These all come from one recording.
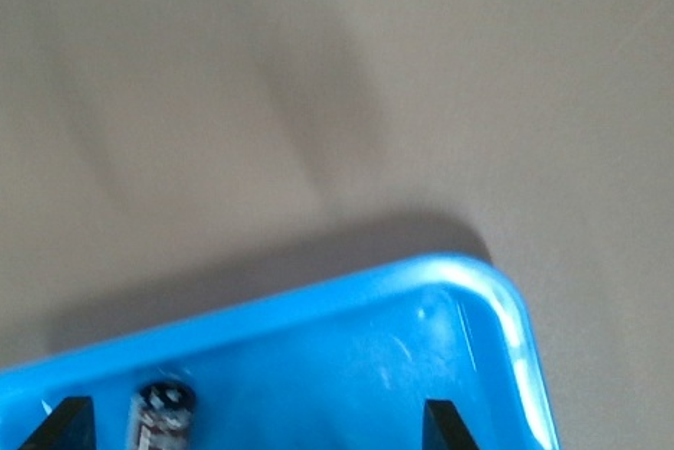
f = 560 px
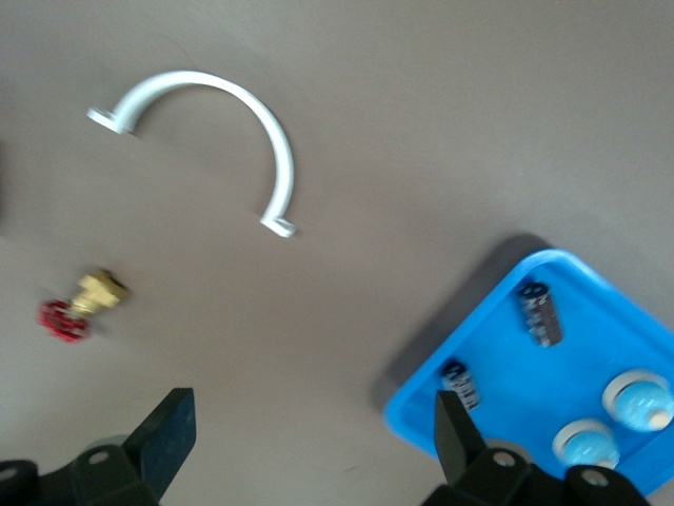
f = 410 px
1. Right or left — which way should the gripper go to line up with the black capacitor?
right
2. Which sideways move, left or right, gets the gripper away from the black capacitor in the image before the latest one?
right
